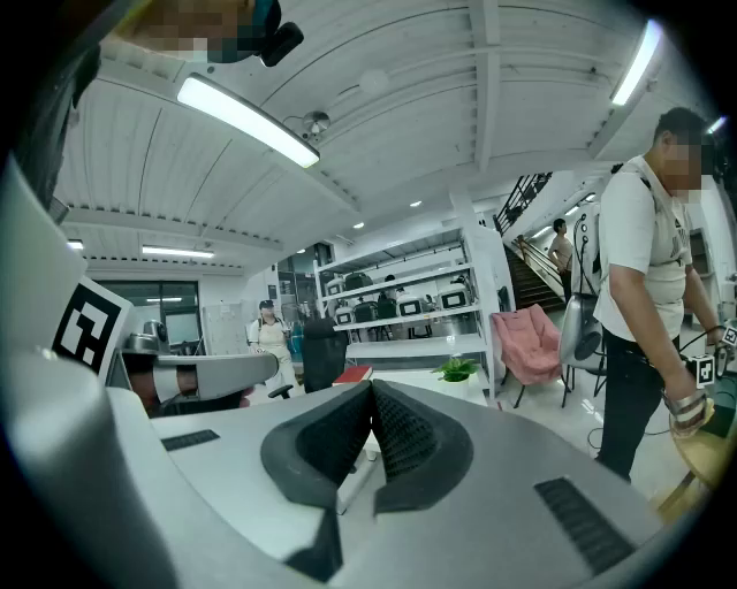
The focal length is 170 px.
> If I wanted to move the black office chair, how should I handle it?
Hold the backrest and move it gently
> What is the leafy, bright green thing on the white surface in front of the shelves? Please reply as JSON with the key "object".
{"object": "plant"}
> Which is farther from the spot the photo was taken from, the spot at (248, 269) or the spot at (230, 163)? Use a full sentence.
Of the two, the spot at (248, 269) and the spot at (230, 163), the farther is the spot at (248, 269).
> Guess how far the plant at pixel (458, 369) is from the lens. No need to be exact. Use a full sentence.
The range from the camera to the plant at pixel (458, 369) is 0.6 m.
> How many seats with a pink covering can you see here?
Just one
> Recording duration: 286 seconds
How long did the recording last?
The recording lasted 286 seconds.
